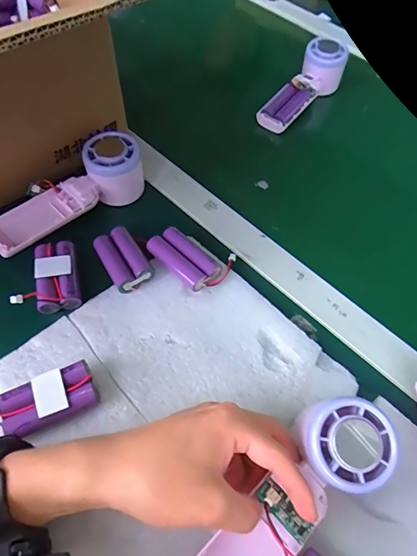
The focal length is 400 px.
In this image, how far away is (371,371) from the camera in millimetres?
343

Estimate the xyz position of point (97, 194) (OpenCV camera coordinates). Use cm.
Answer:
(-11.1, -8.4, 40.2)

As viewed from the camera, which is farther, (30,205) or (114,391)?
(30,205)

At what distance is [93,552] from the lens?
257 mm

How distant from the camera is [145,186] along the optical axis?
440mm

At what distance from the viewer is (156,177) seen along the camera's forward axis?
446mm

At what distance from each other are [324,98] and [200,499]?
0.552 metres

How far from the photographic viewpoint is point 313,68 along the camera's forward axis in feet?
1.786

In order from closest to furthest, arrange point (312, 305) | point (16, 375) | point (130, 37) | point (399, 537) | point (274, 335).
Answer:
1. point (399, 537)
2. point (16, 375)
3. point (274, 335)
4. point (312, 305)
5. point (130, 37)

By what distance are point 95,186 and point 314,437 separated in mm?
303

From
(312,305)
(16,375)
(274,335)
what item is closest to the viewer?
(16,375)

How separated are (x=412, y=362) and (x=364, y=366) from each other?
0.137 ft

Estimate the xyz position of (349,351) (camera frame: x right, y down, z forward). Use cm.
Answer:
(12.5, 6.5, 35.8)

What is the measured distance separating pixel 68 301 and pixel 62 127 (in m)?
0.165

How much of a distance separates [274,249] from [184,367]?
156 millimetres

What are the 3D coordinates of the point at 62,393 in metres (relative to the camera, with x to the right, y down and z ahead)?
(-0.103, 0.082, 0.287)

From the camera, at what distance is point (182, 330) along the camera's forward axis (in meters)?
0.344

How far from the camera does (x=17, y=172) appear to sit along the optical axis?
0.386 m

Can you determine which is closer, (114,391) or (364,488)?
(364,488)

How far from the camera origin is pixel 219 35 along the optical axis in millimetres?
988

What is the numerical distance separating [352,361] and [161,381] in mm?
163

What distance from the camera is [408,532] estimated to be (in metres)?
0.274

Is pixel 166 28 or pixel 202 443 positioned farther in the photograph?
pixel 166 28
